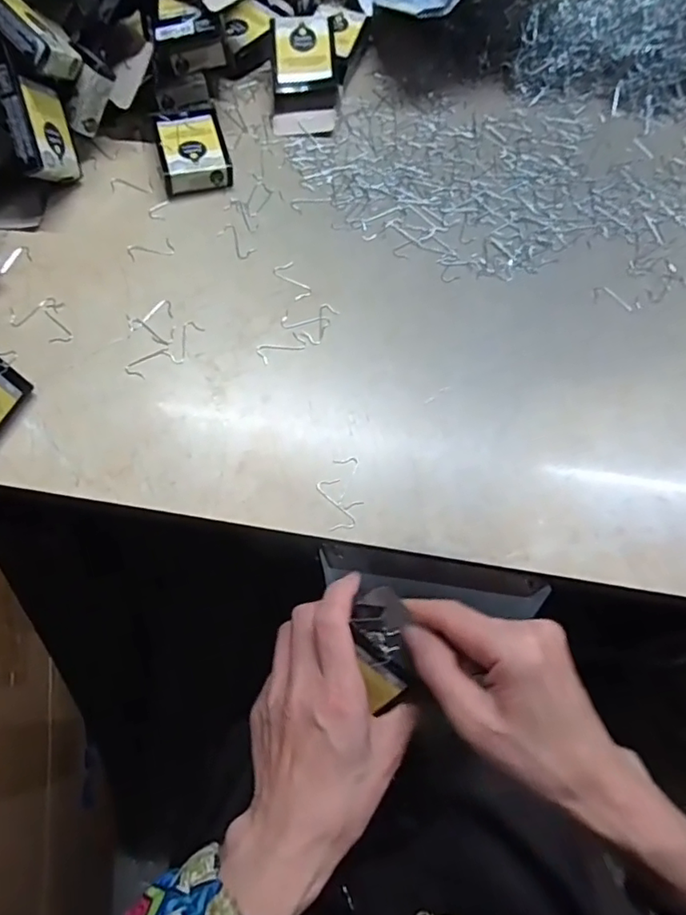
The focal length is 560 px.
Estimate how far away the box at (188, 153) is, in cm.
46.0
